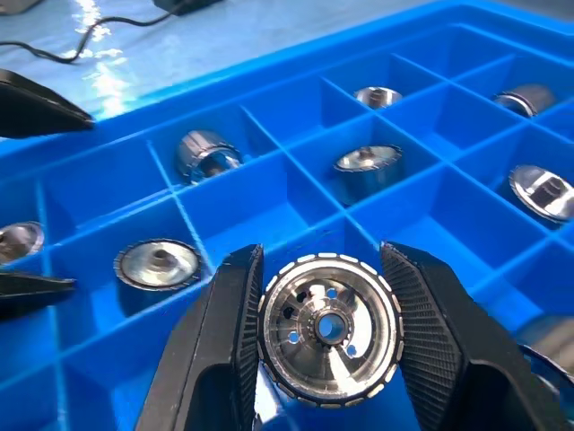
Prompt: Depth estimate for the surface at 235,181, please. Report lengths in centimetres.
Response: 17.2 cm

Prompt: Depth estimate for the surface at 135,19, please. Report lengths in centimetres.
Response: 45.6 cm

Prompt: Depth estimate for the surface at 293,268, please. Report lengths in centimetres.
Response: 8.9 cm

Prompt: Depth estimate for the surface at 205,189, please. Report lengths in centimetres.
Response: 16.5 cm

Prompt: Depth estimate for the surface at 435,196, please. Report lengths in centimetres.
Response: 17.3 cm

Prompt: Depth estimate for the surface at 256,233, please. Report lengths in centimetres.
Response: 18.7 cm

